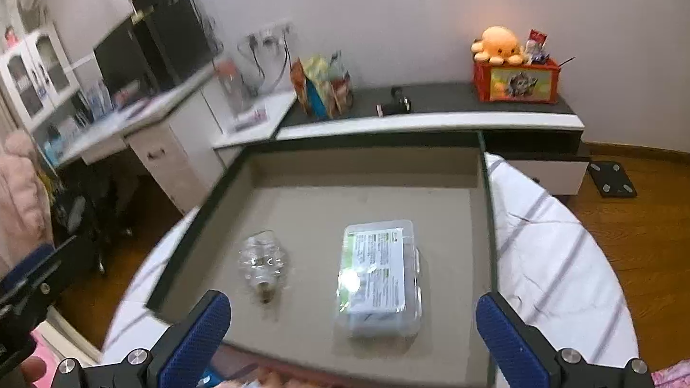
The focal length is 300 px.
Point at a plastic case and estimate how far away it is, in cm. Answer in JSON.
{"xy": [381, 280], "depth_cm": 20.4}
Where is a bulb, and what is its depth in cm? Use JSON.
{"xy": [264, 266], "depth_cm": 25.3}
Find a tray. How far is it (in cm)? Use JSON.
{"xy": [489, 242], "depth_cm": 19.8}
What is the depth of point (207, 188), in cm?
111.9
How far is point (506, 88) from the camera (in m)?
0.899
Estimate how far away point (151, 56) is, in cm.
86.5
